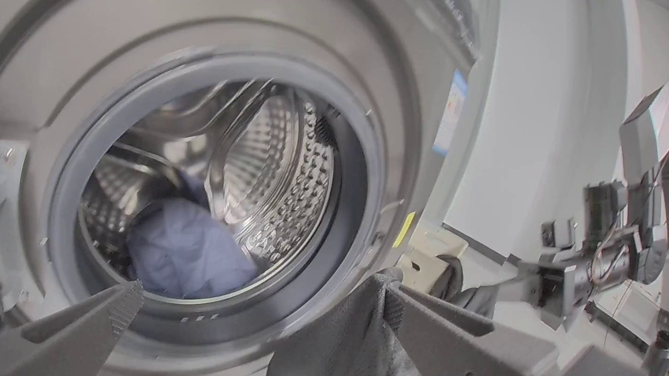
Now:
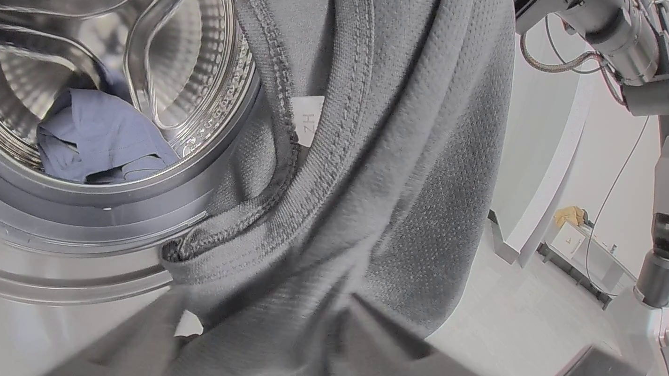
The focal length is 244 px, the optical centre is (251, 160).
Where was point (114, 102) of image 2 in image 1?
[201, 217]
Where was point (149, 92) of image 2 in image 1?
[224, 193]
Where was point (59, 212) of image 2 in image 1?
[172, 329]
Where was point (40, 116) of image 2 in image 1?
[126, 212]
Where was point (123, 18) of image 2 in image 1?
[206, 137]
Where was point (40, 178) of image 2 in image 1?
[152, 298]
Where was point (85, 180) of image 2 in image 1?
[183, 294]
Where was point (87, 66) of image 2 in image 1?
[170, 173]
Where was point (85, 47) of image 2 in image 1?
[170, 160]
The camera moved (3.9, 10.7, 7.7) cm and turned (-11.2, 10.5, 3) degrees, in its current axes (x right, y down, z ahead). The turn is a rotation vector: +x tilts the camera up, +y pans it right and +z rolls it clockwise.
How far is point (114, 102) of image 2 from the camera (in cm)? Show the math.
Match in image 1: (201, 217)
Lens distortion: too large to triangulate
Depth by eye ≈ 32.3 cm
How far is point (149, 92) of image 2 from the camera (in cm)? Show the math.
Match in image 1: (224, 193)
Lens distortion: too large to triangulate
Depth by eye ≈ 42.6 cm
